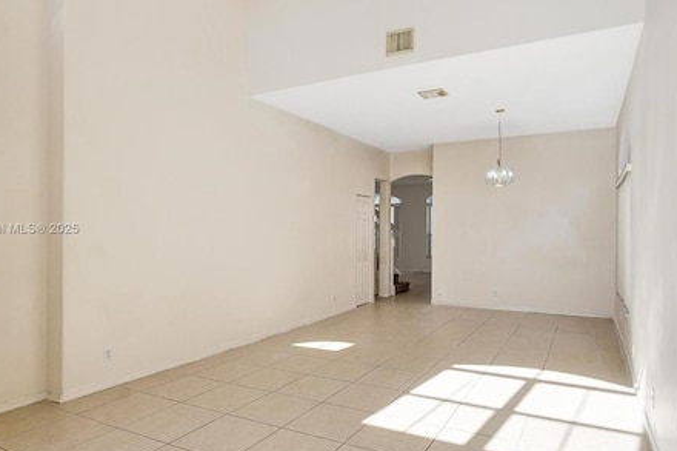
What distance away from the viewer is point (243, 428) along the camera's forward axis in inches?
128

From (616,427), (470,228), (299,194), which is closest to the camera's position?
(616,427)

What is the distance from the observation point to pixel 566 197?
7078 millimetres

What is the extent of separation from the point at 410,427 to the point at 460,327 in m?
3.54

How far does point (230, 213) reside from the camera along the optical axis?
17.9 ft

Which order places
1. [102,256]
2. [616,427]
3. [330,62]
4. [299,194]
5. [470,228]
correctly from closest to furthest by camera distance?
[616,427], [102,256], [330,62], [299,194], [470,228]

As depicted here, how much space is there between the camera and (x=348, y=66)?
4.86 metres

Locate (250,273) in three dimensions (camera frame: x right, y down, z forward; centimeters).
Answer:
(-116, 64, 575)

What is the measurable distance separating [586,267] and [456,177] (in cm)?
288

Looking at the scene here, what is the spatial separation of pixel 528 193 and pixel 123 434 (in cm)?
695

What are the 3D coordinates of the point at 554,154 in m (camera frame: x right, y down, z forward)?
(3.90, -1.27, 7.20)

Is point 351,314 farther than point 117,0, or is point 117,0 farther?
point 351,314

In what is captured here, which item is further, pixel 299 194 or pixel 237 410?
pixel 299 194

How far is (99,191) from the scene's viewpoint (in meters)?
4.12

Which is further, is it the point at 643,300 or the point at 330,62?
the point at 330,62

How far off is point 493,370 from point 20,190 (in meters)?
4.81

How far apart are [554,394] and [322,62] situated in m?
4.35

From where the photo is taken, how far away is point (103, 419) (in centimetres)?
349

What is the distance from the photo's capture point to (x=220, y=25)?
533 cm

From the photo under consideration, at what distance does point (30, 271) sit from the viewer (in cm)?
392

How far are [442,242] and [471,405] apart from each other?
5021 mm

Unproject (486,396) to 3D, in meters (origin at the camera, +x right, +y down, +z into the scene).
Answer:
(1.37, 1.56, 3.70)

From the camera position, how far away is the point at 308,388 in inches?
158
